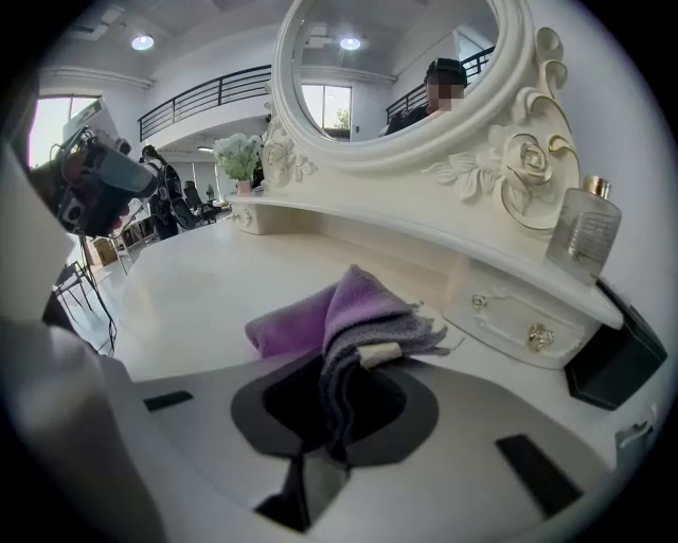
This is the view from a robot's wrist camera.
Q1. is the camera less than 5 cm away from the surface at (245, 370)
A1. No

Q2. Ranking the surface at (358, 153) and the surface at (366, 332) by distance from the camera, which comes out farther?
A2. surface at (358, 153)

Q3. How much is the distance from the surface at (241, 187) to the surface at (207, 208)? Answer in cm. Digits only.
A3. 335.8

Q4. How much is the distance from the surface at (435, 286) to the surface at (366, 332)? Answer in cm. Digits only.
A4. 17.3

